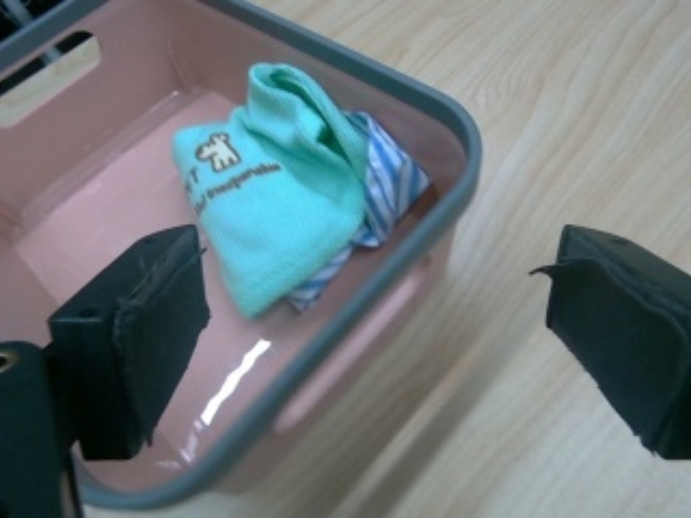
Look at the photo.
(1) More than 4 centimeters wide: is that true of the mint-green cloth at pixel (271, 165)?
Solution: Yes
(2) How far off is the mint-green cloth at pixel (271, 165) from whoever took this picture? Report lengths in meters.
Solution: 0.248 meters
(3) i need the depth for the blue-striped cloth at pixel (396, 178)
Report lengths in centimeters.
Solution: 23.0 centimeters
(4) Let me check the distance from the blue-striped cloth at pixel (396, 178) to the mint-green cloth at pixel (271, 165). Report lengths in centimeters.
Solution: 6.7 centimeters
